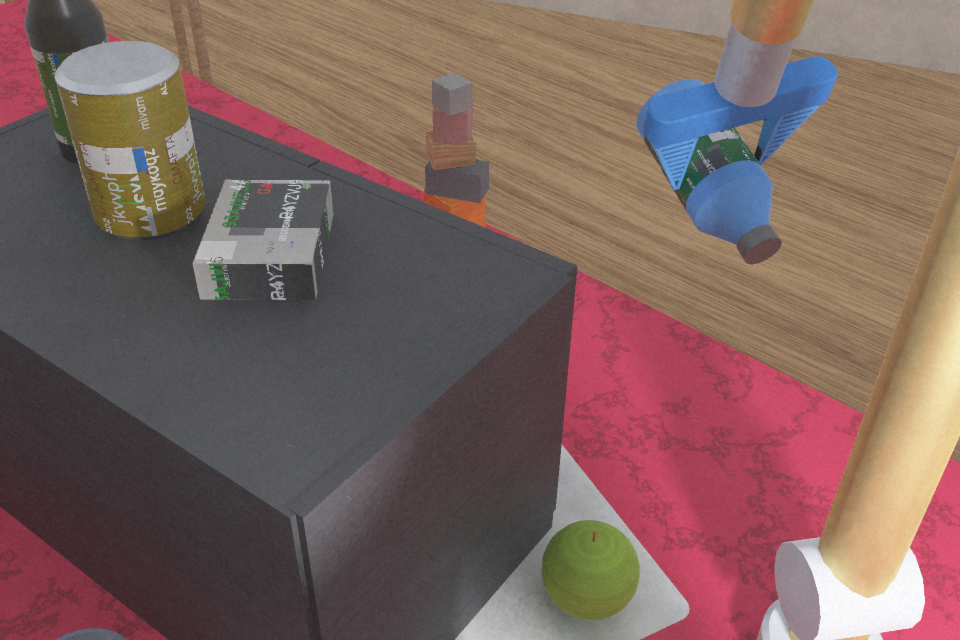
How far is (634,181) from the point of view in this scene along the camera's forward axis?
239.4cm

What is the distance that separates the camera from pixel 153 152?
0.614 metres

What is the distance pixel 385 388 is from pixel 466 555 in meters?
0.168

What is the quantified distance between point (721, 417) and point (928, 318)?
41.2 cm

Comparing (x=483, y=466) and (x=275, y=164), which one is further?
(x=275, y=164)

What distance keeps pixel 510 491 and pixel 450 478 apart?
0.098 meters

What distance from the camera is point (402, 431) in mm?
516

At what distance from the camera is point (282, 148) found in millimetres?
750

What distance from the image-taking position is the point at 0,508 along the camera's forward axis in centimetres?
78.3

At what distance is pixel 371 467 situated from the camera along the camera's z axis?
1.653 feet

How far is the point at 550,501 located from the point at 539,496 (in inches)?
1.07

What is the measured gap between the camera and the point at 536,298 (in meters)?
0.605

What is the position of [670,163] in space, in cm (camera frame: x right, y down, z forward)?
(14.0, -11.5, 72.0)

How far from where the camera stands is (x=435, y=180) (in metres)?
1.057

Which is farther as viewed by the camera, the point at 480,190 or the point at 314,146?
the point at 314,146

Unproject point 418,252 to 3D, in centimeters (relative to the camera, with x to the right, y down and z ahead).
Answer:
(-4.0, -4.4, 64.4)

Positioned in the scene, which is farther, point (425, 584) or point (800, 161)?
point (800, 161)
